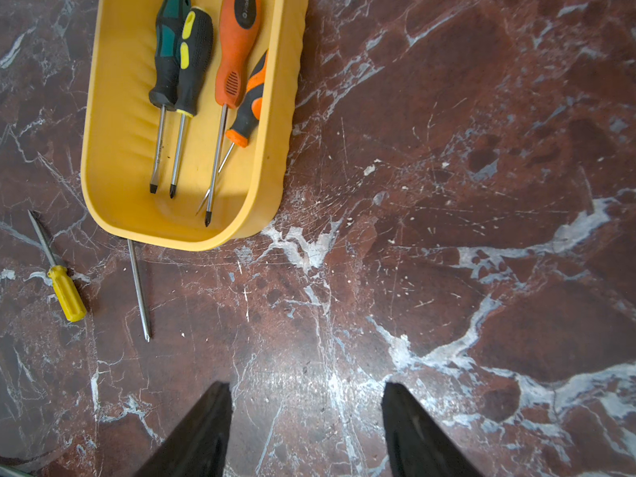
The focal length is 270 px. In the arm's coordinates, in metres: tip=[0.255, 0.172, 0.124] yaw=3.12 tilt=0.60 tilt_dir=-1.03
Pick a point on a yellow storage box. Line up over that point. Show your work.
Yellow storage box: at (246, 209)
Where the gripper would land: (358, 316)
Error right in the picture ≈ -0.059 m
Error up in the picture ≈ 0.070 m
Picture right, in the arm's axes = (cos(yaw), sin(yaw)) = (cos(3.12), sin(3.12)) = (-1.000, 0.022)
Picture up, in the arm's axes = (-sin(yaw), cos(yaw)) = (-0.022, -1.000)
Move = error right × picture right + error up × picture up = -0.059 × (-1.000, 0.022) + 0.070 × (-0.022, -1.000) = (0.057, -0.071) m
New position = tip + move = (0.255, 0.172) + (0.057, -0.071) = (0.312, 0.101) m
Distance to move = √(0.057² + (-0.071)²) = 0.091 m
Already lined up (within 0.02 m)? 0.091 ≥ 0.02, so no
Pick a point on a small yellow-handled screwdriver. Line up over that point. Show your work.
Small yellow-handled screwdriver: at (66, 292)
Where the gripper would land: (358, 316)
Error right in the picture ≈ -0.320 m
Error up in the picture ≈ 0.001 m
Picture right, in the arm's axes = (cos(yaw), sin(yaw)) = (cos(3.12), sin(3.12)) = (-1.000, 0.022)
Picture up, in the arm's axes = (-sin(yaw), cos(yaw)) = (-0.022, -1.000)
Move = error right × picture right + error up × picture up = -0.320 × (-1.000, 0.022) + 0.001 × (-0.022, -1.000) = (0.320, -0.008) m
New position = tip + move = (0.255, 0.172) + (0.320, -0.008) = (0.575, 0.164) m
Distance to move = √(0.320² + (-0.008)²) = 0.320 m
Already lined up (within 0.02 m)? 0.320 ≥ 0.02, so no
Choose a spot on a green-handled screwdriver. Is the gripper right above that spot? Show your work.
Green-handled screwdriver: at (167, 22)
Where the gripper would land: (358, 316)
Error right in the picture ≈ -0.162 m
Error up in the picture ≈ 0.233 m
Picture right, in the arm's axes = (cos(yaw), sin(yaw)) = (cos(3.12), sin(3.12)) = (-1.000, 0.022)
Picture up, in the arm's axes = (-sin(yaw), cos(yaw)) = (-0.022, -1.000)
Move = error right × picture right + error up × picture up = -0.162 × (-1.000, 0.022) + 0.233 × (-0.022, -1.000) = (0.157, -0.237) m
New position = tip + move = (0.255, 0.172) + (0.157, -0.237) = (0.412, -0.065) m
Distance to move = √(0.157² + (-0.237)²) = 0.284 m
Lined up (within 0.02 m)? 0.284 ≥ 0.02, so no
